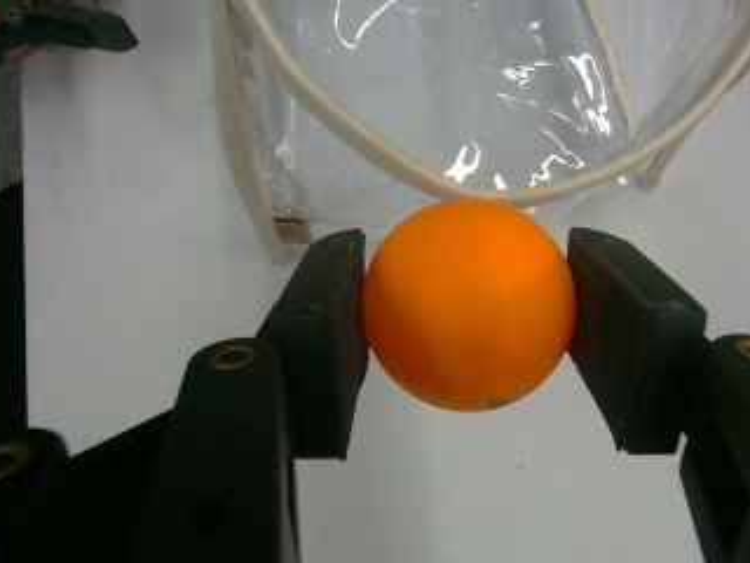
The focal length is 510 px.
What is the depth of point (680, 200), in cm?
32.6
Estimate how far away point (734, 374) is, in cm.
6.7
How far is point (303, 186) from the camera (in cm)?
33.4
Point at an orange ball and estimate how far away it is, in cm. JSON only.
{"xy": [467, 287], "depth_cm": 8.9}
